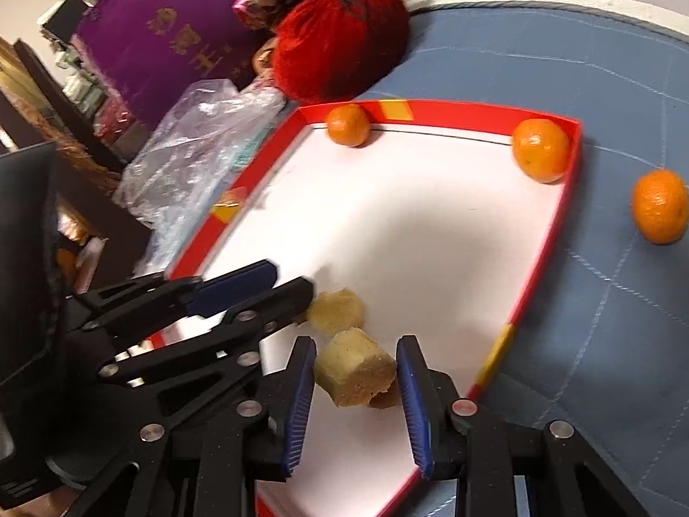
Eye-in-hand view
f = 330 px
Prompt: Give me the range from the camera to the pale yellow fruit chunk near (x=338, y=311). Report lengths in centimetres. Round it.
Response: 16 cm

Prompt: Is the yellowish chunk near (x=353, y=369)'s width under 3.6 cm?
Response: yes

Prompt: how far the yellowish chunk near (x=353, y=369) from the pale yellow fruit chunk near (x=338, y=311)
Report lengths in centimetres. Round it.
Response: 6 cm

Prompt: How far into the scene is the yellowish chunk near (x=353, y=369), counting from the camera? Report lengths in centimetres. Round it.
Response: 10 cm

